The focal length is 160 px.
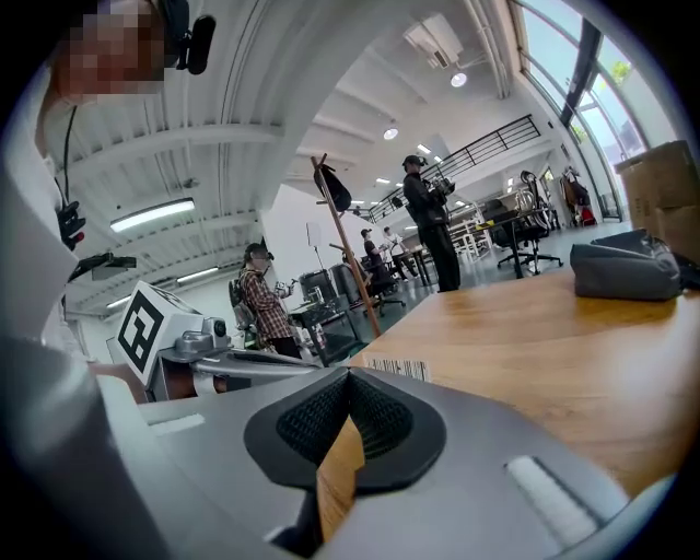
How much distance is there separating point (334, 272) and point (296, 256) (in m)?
0.94

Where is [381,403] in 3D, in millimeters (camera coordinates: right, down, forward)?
(15, 59, 70)

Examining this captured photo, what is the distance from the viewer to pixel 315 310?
1471 millimetres

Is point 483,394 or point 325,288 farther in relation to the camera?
point 325,288

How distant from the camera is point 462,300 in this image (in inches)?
23.60

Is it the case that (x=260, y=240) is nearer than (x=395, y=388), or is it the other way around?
(x=395, y=388)

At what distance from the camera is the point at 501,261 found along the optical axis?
218.3 cm

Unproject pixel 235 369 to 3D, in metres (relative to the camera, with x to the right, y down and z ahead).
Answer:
(-0.082, 0.062, 0.097)

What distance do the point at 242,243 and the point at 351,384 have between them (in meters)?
4.88

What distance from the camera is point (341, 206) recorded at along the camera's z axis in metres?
0.90

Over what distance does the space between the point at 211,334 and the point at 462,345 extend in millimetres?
470

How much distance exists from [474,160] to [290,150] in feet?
18.07

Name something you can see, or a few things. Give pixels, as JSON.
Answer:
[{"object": "card stand", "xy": [396, 369]}]

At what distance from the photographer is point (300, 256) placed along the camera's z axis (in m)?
2.96

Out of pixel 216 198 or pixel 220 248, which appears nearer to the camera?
pixel 216 198

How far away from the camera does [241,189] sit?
214.6 centimetres

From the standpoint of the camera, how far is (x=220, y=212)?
2.40 m

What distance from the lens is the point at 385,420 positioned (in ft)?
0.22
